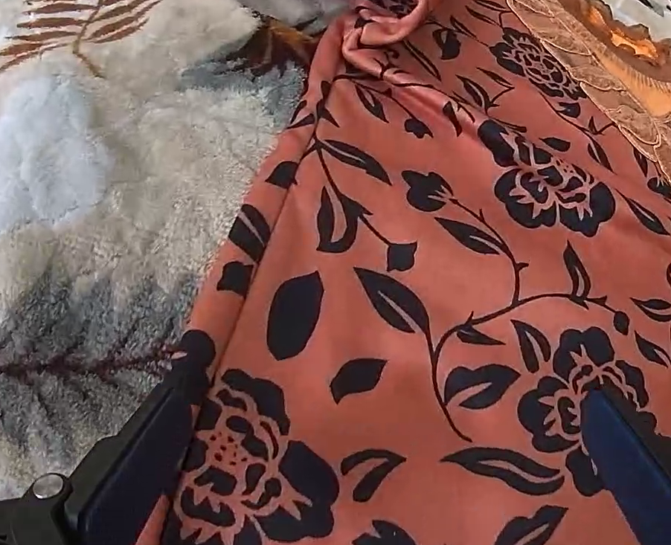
I want to know how far the point at (382, 522) is from the camera. Measure in centimeters. 13.3
i need the depth for the point at (276, 119)
Measure in centimeters. 20.2
Please report the distance between the lens and the point at (242, 259). Measure in centimeters. 15.8
is the point at (186, 76) nearer to camera compared to the point at (53, 249) no
what is distance of the point at (474, 462) to the camera
Measure in centimeters. 14.6
Give an estimate of the distance between the point at (382, 522) and the point at (276, 119). Measure in centimeters. 17.2
